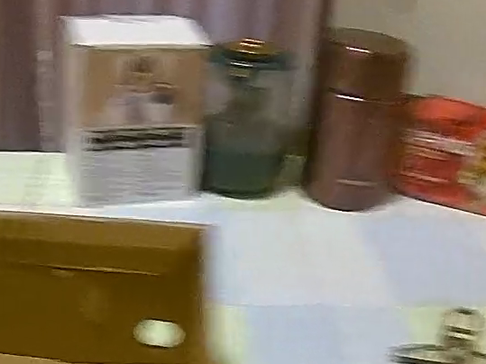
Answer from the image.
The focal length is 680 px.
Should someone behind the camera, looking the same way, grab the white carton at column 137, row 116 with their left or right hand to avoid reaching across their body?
Left.

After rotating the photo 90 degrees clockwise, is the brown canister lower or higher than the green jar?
Lower.

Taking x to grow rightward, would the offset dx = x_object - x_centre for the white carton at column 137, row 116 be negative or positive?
Negative.

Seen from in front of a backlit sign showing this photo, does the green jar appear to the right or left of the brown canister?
Left.

